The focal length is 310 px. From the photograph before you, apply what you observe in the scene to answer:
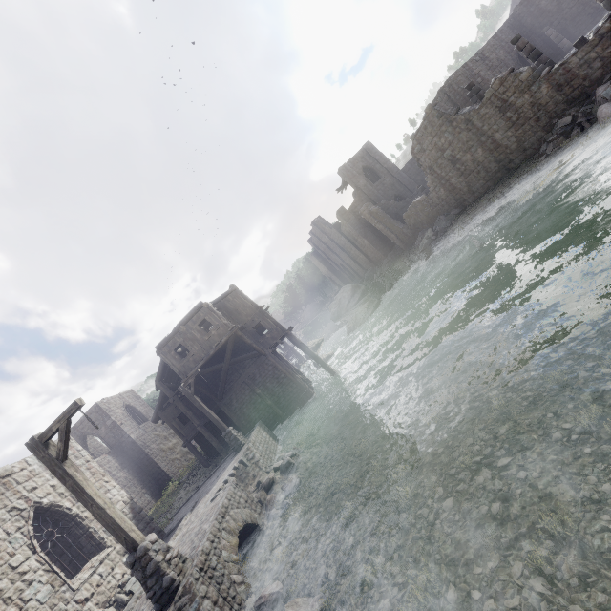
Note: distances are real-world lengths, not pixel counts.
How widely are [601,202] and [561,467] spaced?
367 inches

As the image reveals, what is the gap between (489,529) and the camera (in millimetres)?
4434

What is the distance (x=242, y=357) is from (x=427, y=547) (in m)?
18.6

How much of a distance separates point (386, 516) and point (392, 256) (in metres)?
36.1

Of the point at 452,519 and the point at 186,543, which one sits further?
the point at 186,543

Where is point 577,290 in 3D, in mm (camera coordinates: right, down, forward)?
(6526, -356, 7340)

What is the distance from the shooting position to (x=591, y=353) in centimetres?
554

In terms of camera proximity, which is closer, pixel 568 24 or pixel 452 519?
pixel 452 519

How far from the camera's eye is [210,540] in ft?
25.5

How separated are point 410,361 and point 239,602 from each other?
9.14 m

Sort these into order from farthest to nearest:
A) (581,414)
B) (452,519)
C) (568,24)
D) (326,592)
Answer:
(568,24) > (326,592) > (452,519) > (581,414)

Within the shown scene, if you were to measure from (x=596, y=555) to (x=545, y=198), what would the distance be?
15.2 metres

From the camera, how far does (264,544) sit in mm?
8984

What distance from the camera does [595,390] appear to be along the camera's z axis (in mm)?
4895

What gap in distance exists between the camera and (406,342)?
15.0m

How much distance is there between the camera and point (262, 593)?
673 cm

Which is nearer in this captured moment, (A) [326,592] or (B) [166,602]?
(A) [326,592]

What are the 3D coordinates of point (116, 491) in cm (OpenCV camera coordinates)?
(-869, 856, 1408)

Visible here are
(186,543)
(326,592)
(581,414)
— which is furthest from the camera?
(186,543)

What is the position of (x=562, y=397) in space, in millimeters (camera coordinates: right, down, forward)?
(4445, 1591, 5277)

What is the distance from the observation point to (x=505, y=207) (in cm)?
1786

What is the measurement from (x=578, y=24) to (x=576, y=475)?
135ft

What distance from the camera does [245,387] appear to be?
74.6 ft
